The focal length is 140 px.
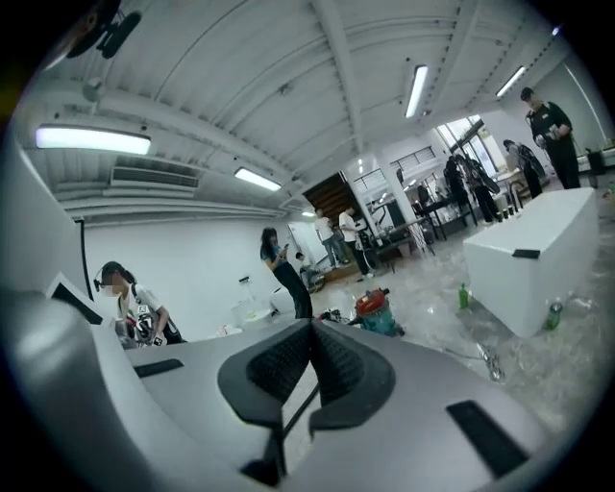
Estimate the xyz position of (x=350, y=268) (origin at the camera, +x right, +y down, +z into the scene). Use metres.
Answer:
(0.975, 0.500, 3.527)

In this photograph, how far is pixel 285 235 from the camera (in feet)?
15.38

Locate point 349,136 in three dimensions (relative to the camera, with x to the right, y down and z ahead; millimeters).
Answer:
(787, -2317, 2508)

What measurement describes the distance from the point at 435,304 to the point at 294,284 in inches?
67.09

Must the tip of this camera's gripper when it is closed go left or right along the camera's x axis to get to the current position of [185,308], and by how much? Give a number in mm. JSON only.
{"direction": "left", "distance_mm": 1834}

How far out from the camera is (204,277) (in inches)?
82.53

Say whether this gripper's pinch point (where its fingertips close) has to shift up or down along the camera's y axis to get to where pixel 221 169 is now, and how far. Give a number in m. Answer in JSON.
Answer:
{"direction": "up", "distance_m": 1.321}

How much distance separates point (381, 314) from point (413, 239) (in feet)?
9.05

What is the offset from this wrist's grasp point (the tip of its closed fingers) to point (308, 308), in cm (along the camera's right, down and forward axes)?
(-2.5, 76.8, 177.5)

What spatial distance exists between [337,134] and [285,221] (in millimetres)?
3269

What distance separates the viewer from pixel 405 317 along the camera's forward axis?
1256mm

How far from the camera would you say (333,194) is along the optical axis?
4.30 meters

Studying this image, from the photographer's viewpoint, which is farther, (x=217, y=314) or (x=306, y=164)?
(x=306, y=164)

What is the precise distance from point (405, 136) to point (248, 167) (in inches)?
143.56

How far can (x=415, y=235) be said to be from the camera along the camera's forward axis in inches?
116.28

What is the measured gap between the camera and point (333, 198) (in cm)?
436.4

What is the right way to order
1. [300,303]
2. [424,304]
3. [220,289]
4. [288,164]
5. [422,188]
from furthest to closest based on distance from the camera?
[422,188]
[288,164]
[220,289]
[300,303]
[424,304]

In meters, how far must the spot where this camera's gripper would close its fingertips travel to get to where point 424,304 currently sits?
1.79

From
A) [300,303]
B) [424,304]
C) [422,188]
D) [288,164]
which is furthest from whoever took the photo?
[422,188]

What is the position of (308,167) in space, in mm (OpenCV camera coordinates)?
(-54, -1857, 3056)

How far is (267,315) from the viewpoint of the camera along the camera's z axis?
207.6cm

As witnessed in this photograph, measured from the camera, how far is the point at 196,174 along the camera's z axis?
172.7cm

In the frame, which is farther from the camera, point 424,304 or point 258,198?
point 258,198

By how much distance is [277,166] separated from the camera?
2.42m

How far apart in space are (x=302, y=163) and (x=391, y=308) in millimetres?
3131

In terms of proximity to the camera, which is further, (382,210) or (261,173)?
(382,210)

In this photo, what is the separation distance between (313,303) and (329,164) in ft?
10.80
